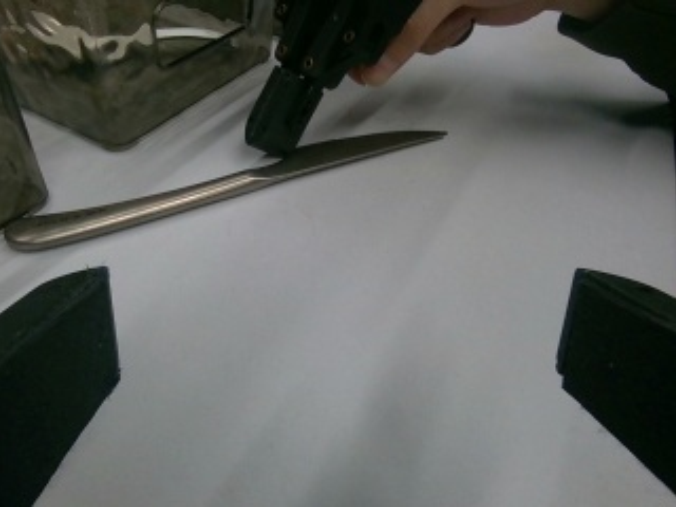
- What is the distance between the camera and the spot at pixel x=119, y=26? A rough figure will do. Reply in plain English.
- From the lens, the spot at pixel x=119, y=26 is about 19 cm away.
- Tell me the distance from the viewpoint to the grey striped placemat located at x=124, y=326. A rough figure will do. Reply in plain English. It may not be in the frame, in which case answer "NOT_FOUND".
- NOT_FOUND
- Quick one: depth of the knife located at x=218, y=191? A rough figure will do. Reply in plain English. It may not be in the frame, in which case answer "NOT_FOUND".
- The knife located at x=218, y=191 has a depth from the camera of 21 cm.
